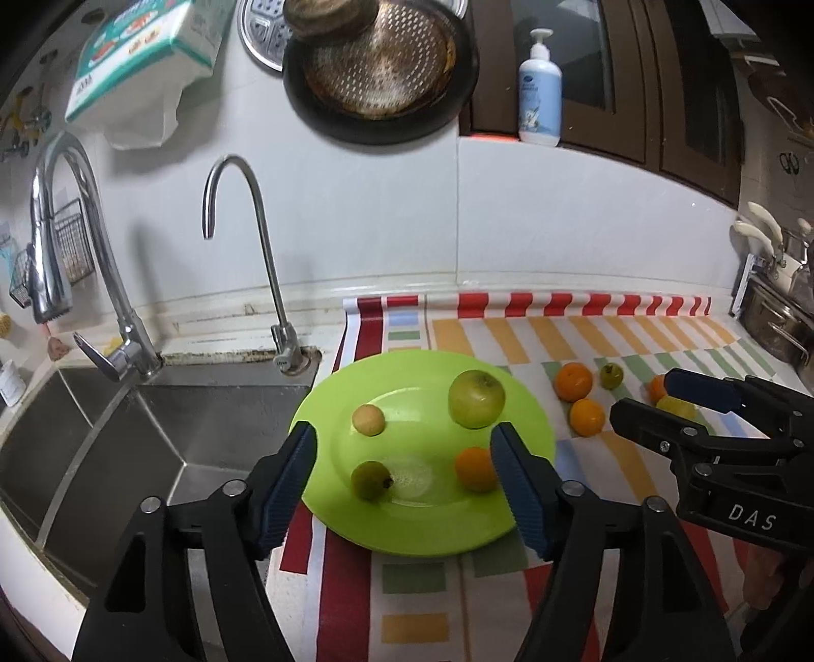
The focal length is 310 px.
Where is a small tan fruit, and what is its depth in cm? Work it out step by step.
Pixel: (369, 419)
Edges: (361, 405), (376, 435)
Apparent span = sqrt((376 - 361)^2 + (435 - 405)^2) = 34 px
Physical span ≈ 2.8 cm
Depth = focal length * physical span / apparent span = 310 * 2.8 / 34 = 25.5 cm
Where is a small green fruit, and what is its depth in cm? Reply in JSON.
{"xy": [372, 479], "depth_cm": 19.9}
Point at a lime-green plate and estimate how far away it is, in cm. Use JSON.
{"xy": [529, 428], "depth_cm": 24.5}
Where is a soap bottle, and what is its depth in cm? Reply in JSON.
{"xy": [540, 92], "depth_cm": 27.8}
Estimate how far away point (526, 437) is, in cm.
23.9
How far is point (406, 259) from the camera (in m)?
0.410
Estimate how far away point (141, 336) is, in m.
0.353
